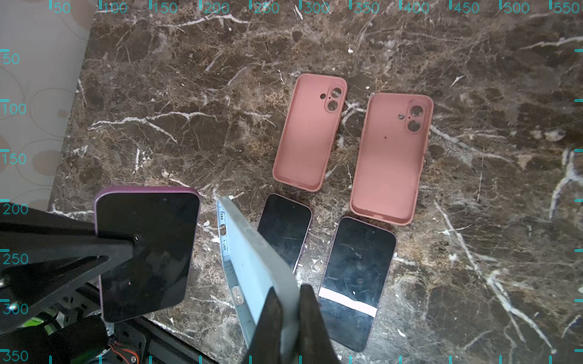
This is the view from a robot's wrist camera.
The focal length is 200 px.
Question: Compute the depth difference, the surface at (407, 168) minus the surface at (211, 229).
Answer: My estimate is -7.3 centimeters.

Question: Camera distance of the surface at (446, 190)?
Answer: Looks like 24.2 centimeters.

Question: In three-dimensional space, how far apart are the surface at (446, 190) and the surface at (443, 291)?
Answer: It's about 10.9 centimeters.

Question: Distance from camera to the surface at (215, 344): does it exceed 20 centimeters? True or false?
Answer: True

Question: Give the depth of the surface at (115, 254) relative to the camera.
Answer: Roughly 16.1 centimeters.

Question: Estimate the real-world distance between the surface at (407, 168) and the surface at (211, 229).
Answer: That's roughly 29.5 centimeters.

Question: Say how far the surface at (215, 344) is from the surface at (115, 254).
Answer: About 23.4 centimeters apart.

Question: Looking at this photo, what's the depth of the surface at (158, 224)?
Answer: Looks like 17.7 centimeters.

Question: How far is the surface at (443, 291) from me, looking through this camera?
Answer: Its depth is about 23.5 centimeters.

